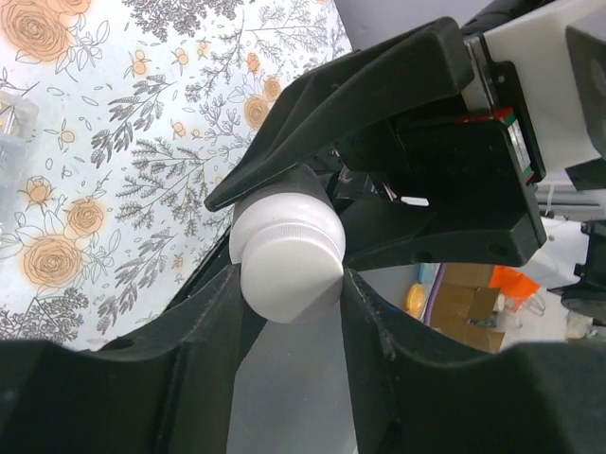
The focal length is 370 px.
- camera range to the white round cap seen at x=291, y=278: 13.6cm
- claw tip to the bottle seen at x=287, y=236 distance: 2.4cm
